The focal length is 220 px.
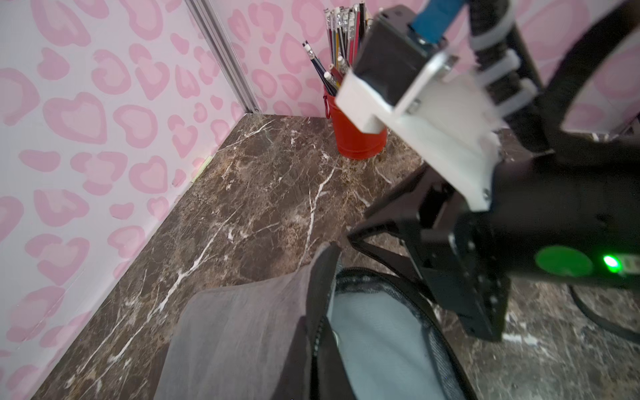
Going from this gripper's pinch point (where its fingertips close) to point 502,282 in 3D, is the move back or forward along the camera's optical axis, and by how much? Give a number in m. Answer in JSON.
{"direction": "forward", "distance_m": 0.024}

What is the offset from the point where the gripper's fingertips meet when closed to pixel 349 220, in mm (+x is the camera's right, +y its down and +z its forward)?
(55, -20, 246)

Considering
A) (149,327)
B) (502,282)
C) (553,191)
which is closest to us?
(553,191)

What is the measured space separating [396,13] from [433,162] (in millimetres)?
62

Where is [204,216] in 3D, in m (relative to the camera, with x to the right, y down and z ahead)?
(-0.205, 0.031, 0.425)

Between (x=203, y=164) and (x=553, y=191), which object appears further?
(x=203, y=164)

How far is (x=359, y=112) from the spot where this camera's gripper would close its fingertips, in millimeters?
97

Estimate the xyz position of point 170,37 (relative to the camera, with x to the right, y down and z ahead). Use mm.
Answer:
(-277, -294, 435)

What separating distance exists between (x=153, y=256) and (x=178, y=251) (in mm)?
54

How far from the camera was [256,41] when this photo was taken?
0.49 metres

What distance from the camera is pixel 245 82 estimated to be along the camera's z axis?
1.903 ft

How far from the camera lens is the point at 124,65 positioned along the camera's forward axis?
382 mm

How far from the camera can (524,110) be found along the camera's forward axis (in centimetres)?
9.0

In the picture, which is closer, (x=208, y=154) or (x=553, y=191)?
(x=553, y=191)

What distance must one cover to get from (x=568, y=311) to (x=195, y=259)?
1.574ft

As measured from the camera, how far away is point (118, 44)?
37.0 cm

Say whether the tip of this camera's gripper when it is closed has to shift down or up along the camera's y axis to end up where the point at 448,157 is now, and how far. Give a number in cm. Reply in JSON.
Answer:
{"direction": "up", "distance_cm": 6.8}

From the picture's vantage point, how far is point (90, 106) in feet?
1.16

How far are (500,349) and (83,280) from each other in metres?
0.60

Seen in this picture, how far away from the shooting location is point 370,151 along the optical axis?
0.39 meters

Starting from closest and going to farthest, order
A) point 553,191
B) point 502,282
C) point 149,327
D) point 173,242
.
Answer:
1. point 553,191
2. point 502,282
3. point 149,327
4. point 173,242

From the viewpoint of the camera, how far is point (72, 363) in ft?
1.09

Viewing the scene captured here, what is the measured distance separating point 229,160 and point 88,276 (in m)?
0.31

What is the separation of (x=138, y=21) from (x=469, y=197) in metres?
0.55

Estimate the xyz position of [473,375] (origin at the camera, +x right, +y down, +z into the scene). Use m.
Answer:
(0.156, 0.160, 0.218)

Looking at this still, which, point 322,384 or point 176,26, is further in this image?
point 176,26

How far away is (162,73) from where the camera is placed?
1.427 ft
